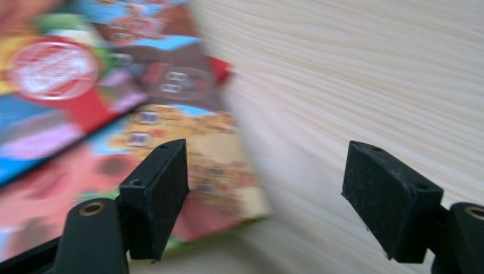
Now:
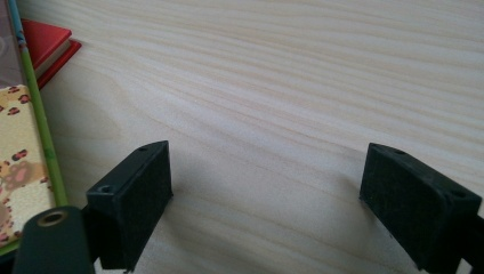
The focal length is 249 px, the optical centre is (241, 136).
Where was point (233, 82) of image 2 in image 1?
[360, 124]
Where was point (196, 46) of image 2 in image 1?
[326, 88]
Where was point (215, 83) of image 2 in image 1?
[345, 123]
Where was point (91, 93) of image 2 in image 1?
[246, 116]
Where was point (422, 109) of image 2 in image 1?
out of view
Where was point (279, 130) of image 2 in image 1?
hidden
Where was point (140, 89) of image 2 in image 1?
[284, 119]
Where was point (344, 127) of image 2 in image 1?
[461, 178]
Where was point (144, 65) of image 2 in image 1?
[285, 99]
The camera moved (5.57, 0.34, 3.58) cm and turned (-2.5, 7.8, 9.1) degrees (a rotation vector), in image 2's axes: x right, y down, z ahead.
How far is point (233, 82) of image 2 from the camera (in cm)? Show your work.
In image 1: (360, 124)
Lens distortion: small
Without the rotation = (360, 124) rotated by (2.5, -7.8, -9.1) degrees = (317, 99)
Shift in x = 317 − 233 = 84 px
Pixels from centre = 317 − 241 = 76 px
Depth = (focal length × move right − pixels from centre × move ahead) ÷ shift = (249 × 5.57 − 76 × 3.58) ÷ 84 = (1386.93 − 272.08) ÷ 84 = 1114.85 ÷ 84 = 13.3 cm
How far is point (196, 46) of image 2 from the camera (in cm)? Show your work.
In image 1: (326, 88)
Lens distortion: small
Without the rotation = (326, 88) rotated by (2.5, -7.8, -9.1) degrees = (281, 69)
Shift in x = 281 − 196 = 85 px
Pixels from centre = 281 − 241 = 40 px
Depth = (focal length × move right − pixels from centre × move ahead) ÷ shift = (249 × 5.57 − 40 × 3.58) ÷ 85 = (1386.93 − 143.2) ÷ 85 = 1243.73 ÷ 85 = 14.6 cm
